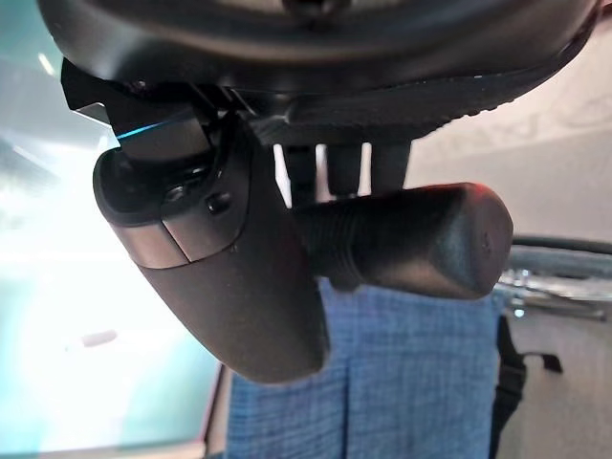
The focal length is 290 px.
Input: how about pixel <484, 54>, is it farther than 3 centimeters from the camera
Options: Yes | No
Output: Yes
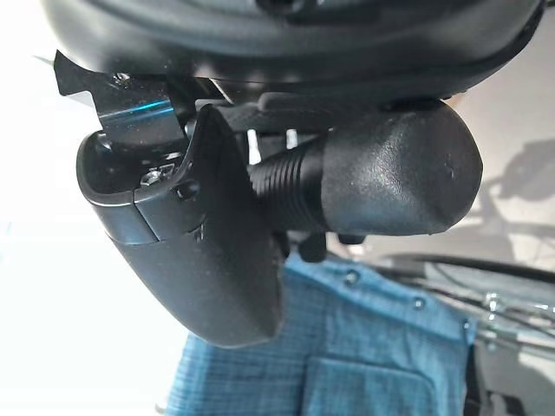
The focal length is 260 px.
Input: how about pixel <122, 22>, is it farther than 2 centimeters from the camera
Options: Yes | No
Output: Yes
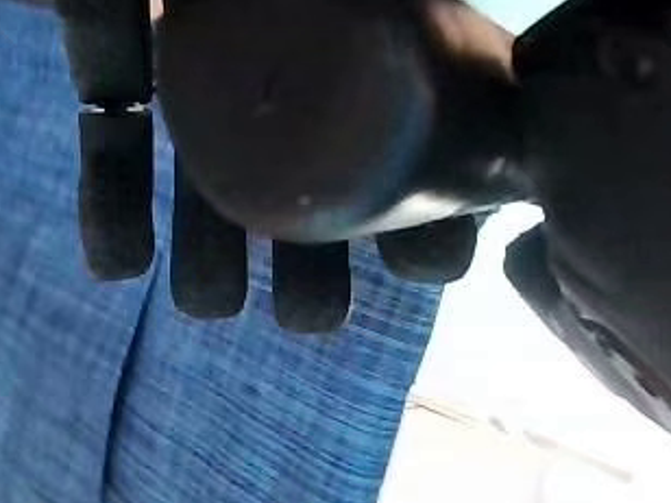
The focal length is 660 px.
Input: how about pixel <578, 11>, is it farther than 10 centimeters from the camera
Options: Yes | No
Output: No
